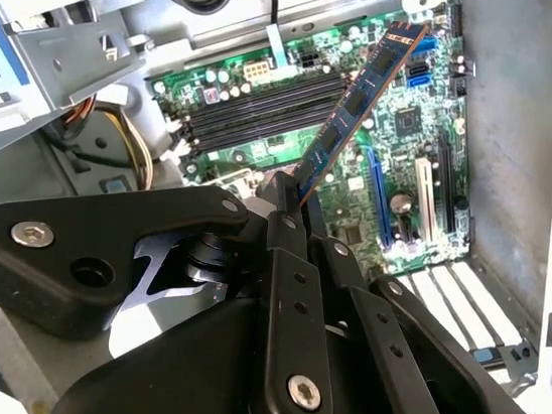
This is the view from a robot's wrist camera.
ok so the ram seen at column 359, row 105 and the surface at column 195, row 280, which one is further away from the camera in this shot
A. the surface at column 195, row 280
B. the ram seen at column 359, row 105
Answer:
B.
